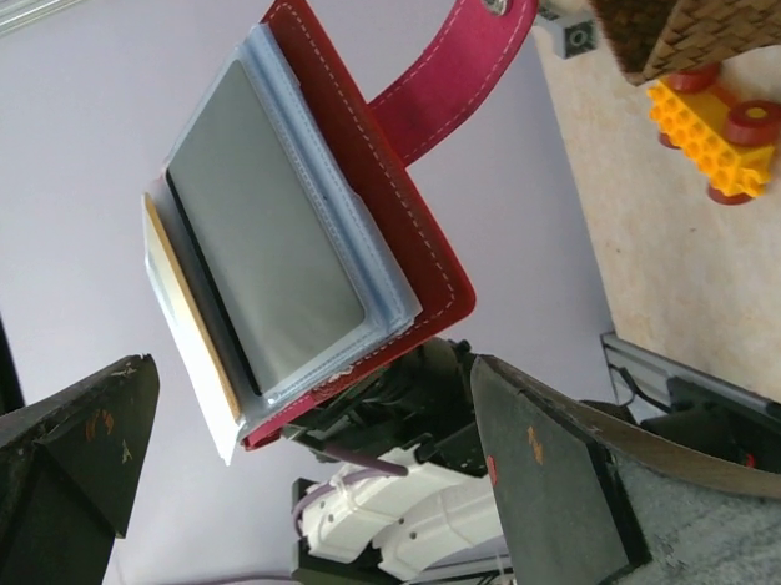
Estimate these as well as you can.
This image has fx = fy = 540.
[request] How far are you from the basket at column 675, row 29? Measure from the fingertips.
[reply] approximately 246 mm
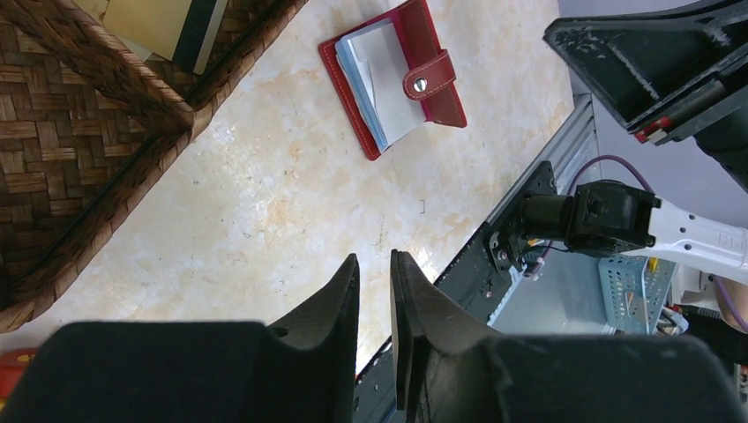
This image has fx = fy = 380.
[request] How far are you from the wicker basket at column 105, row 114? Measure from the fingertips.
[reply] approximately 176 mm
